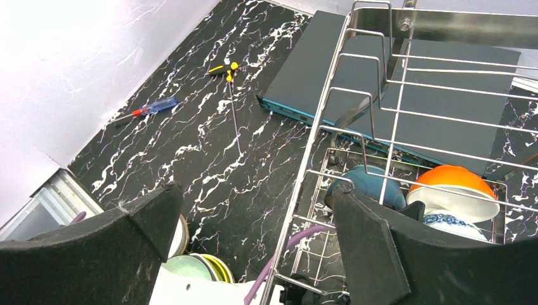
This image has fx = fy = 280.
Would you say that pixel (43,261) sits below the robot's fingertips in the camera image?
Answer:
yes
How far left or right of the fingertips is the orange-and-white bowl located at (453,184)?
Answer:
right: 0.263m
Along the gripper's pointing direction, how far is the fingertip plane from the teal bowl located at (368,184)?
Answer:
around 0.136m
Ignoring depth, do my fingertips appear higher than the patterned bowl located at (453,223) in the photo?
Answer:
yes
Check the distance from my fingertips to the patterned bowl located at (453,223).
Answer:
around 0.336m
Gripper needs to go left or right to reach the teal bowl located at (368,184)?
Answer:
right
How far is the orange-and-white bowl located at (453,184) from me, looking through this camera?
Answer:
around 0.375m
